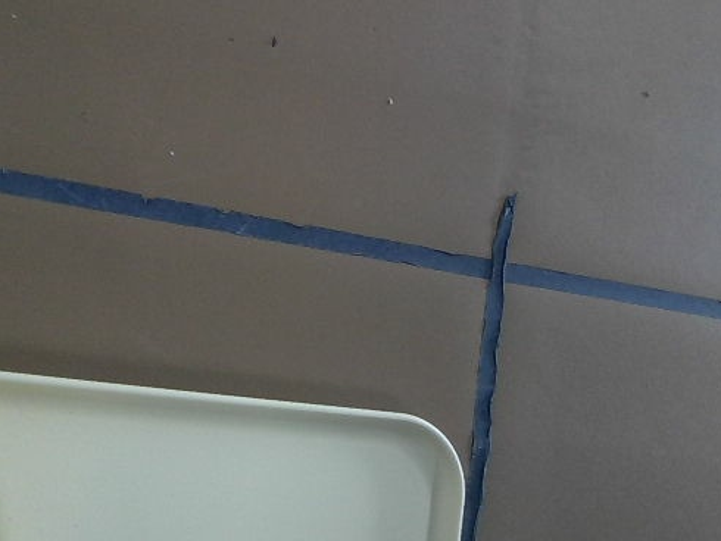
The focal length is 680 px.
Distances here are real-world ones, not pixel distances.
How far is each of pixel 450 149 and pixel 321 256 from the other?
3.32 inches

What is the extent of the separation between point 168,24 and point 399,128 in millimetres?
113

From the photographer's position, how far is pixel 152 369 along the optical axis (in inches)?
11.21

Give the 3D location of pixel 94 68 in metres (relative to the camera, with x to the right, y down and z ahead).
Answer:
(-0.111, -0.085, 0.287)

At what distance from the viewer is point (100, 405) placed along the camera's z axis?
275 millimetres

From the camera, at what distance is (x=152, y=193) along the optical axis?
0.952ft

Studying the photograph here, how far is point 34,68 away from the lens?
280 mm

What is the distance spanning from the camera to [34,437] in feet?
0.878

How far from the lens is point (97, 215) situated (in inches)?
11.15

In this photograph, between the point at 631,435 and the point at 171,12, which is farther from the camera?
the point at 631,435

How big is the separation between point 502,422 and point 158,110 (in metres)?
0.213

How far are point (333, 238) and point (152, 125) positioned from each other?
0.092 m

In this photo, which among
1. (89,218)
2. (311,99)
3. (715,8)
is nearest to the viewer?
(89,218)

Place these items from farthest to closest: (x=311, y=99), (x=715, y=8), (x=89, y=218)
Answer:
(x=715, y=8)
(x=311, y=99)
(x=89, y=218)

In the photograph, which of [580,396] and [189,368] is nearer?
[189,368]

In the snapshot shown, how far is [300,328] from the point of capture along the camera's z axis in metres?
0.304

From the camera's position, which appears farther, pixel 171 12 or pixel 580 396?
pixel 580 396

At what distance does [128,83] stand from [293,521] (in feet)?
0.652

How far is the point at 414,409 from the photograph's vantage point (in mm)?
316

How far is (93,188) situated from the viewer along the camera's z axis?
28.3 cm

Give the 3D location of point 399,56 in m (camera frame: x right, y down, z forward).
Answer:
(0.019, -0.103, 0.327)

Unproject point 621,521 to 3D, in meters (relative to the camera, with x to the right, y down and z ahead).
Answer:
(0.131, 0.126, 0.345)

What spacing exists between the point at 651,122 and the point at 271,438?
259 millimetres
